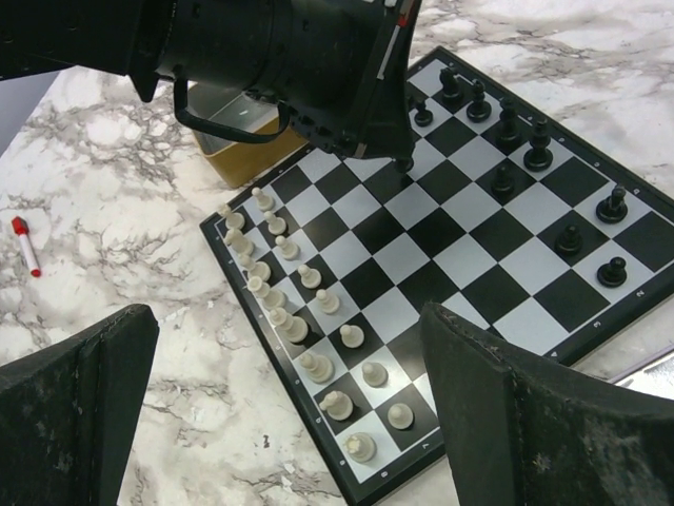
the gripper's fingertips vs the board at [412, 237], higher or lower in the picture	lower
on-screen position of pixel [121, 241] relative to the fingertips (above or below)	above
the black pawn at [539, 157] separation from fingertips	269 mm
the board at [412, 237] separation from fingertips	221 mm
